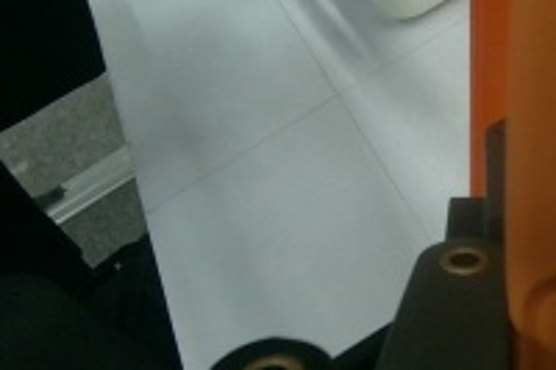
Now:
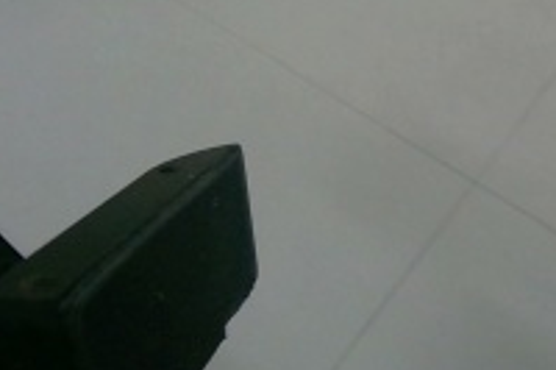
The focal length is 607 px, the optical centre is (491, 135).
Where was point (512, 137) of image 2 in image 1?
out of view
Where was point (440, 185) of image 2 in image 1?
out of view
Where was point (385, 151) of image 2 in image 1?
out of view
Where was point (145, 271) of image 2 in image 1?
on the gripper
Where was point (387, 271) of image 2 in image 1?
out of view
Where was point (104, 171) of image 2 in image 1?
out of view
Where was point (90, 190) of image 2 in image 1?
out of view
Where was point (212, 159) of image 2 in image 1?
on the gripper
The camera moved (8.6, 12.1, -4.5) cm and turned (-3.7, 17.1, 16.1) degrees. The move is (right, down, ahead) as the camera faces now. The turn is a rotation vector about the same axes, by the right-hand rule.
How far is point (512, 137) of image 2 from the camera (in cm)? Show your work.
Same point in image 1: out of view, so can't triangulate
Depth ≈ 21.3 cm
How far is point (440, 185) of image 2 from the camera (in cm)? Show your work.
Same point in image 1: out of view, so can't triangulate
Depth ≈ 20.7 cm
